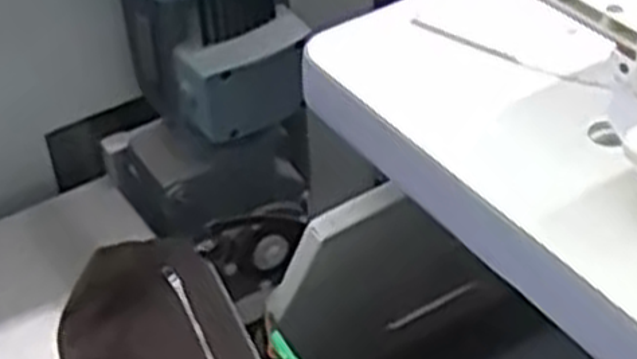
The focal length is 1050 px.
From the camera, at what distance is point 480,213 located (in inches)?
29.80

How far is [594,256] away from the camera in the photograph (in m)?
0.598

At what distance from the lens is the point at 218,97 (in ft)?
2.938

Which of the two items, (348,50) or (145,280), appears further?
(145,280)

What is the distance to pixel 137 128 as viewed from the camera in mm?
1106

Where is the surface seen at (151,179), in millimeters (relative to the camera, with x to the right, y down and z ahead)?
(-180, 0, 1122)

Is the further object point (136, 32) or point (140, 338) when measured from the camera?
point (136, 32)

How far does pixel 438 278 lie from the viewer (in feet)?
4.091

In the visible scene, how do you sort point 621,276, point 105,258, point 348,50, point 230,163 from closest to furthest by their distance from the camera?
point 621,276, point 348,50, point 105,258, point 230,163

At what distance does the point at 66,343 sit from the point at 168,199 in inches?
9.42

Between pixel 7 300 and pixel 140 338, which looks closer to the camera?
pixel 140 338

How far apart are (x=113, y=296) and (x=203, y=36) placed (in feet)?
0.784

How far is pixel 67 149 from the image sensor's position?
1094 mm

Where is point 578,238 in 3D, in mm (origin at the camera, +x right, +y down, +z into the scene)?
(146, 33, 606)

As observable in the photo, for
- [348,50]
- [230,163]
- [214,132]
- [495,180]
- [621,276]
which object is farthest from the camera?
[230,163]

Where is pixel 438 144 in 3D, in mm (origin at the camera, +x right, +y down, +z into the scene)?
(78, -23, 689)

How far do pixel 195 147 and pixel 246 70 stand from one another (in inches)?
6.61

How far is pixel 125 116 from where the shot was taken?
43.06 inches

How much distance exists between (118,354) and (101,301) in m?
0.046

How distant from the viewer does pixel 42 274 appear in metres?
0.991

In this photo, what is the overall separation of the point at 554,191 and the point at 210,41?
372 mm

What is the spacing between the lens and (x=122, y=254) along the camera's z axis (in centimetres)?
85.5

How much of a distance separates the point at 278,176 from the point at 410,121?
16.06 inches
